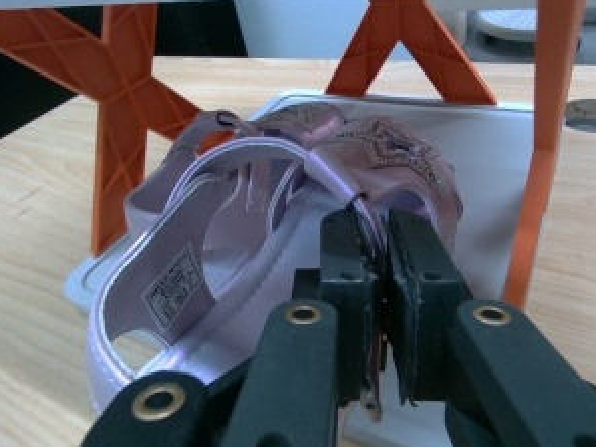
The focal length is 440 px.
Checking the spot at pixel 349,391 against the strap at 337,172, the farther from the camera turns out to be the strap at 337,172.
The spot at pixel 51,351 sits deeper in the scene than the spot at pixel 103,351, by 140 mm.
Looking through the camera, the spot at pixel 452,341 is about 70 mm away.
